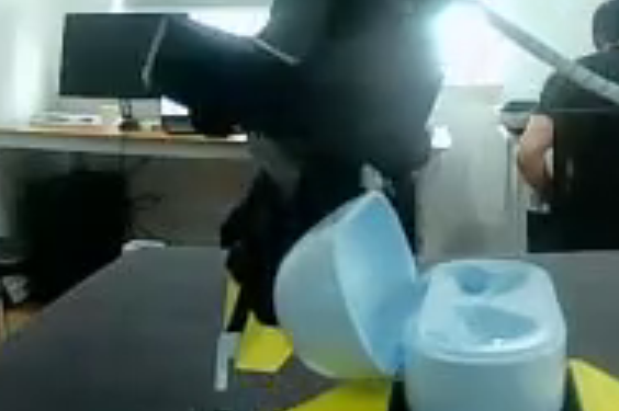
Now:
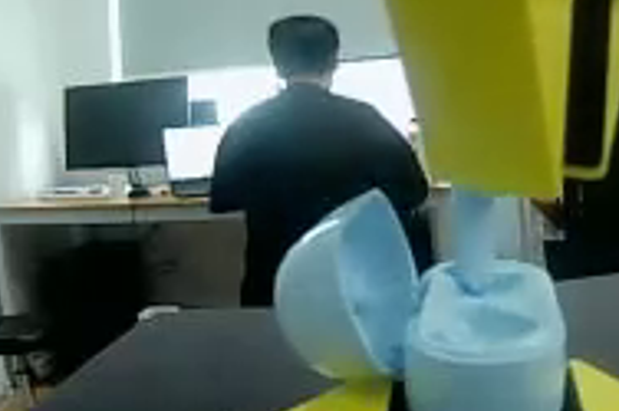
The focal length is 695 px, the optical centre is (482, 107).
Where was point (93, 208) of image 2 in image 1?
[83, 137]
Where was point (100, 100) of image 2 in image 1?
[99, 29]
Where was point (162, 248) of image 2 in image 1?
[148, 181]
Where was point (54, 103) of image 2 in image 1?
[53, 28]
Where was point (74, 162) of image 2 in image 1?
[67, 89]
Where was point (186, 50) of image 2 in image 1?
out of view
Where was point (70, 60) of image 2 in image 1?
out of view
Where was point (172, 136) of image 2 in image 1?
hidden
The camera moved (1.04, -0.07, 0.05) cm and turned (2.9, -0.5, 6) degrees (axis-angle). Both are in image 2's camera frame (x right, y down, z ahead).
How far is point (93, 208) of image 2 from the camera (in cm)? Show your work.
Match in image 1: (83, 137)
Lens distortion: too large to triangulate
Estimated depth: about 194.6 cm
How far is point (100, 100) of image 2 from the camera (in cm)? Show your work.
Match in image 1: (99, 29)
Lens distortion: too large to triangulate
Estimated depth: about 236.3 cm
